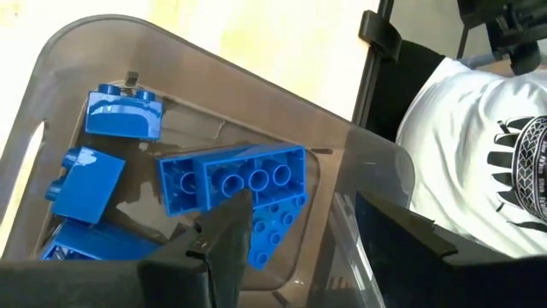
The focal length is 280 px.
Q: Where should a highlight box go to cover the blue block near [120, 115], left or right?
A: left
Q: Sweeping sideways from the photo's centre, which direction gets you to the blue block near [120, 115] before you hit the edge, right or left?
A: left
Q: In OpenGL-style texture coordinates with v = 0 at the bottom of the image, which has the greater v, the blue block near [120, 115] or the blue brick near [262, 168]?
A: the blue block
